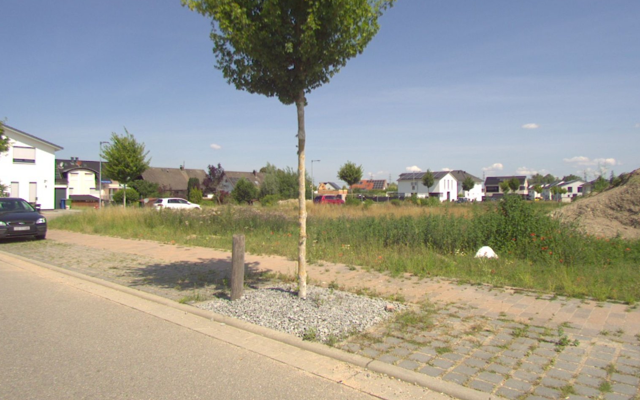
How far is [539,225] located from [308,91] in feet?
20.3

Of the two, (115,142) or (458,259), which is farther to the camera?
(115,142)

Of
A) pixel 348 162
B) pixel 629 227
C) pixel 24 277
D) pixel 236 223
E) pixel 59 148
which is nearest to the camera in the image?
pixel 24 277

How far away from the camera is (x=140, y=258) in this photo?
391 inches

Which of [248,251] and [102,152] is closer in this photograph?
[248,251]

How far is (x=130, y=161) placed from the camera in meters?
31.6

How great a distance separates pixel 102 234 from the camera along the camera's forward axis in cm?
1605

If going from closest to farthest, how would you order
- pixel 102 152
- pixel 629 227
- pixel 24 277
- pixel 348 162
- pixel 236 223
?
1. pixel 24 277
2. pixel 629 227
3. pixel 236 223
4. pixel 102 152
5. pixel 348 162

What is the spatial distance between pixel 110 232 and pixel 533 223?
46.6ft

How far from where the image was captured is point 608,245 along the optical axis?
8697 millimetres

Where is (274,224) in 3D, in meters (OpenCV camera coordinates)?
(-1.66, 0.87, 15.28)

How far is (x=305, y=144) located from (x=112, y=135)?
3133 cm

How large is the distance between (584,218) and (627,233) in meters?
1.06

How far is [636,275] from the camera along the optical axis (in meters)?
6.84

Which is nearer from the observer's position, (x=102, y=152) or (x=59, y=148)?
(x=102, y=152)

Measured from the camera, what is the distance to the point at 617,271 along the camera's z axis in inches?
280

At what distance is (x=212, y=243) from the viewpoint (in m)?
12.3

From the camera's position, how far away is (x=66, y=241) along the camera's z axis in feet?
47.0

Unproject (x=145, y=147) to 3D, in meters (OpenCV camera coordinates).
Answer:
(-13.82, -4.02, 33.02)

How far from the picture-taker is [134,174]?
32689mm

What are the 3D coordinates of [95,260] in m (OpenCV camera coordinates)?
(-5.17, 1.36, 9.68)

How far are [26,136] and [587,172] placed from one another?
136 feet

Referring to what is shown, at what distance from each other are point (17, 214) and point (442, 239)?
14.1m
